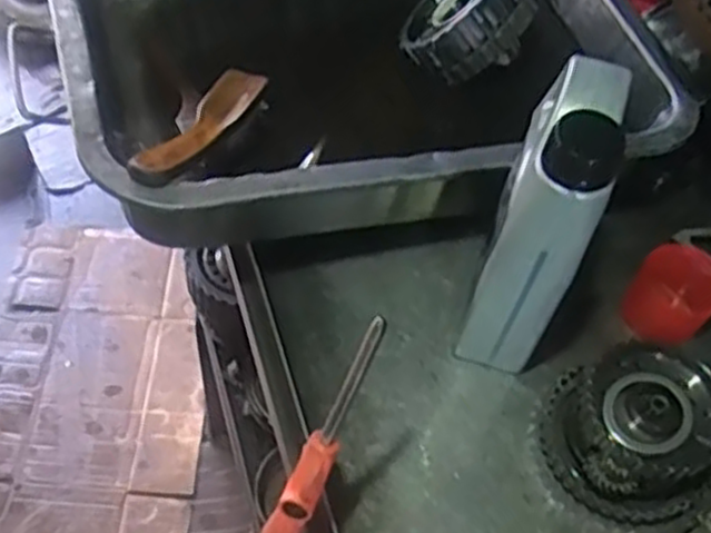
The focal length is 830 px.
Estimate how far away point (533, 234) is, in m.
0.546
